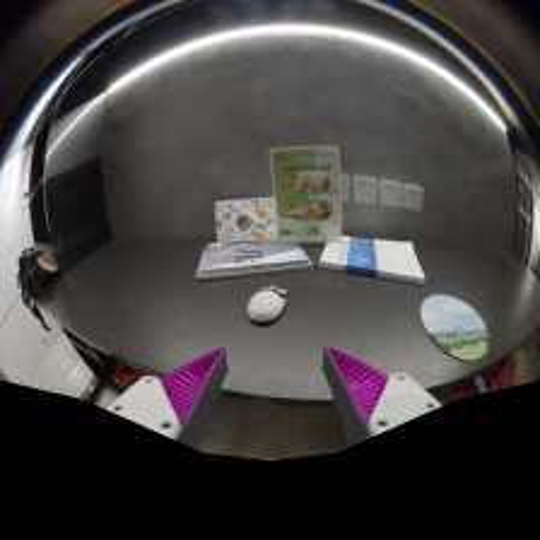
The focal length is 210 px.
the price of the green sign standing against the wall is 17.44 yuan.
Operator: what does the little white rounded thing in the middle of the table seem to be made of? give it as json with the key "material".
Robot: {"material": "plastic"}
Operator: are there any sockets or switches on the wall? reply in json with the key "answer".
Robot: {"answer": "yes"}
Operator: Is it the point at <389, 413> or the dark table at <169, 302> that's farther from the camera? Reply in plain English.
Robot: The dark table at <169, 302>, I'd say.
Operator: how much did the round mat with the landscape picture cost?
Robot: i can't tell what the mat cost from a photo.
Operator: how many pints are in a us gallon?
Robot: there are 8 pints in a us gallon.
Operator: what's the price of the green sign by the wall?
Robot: 17.44 yuan
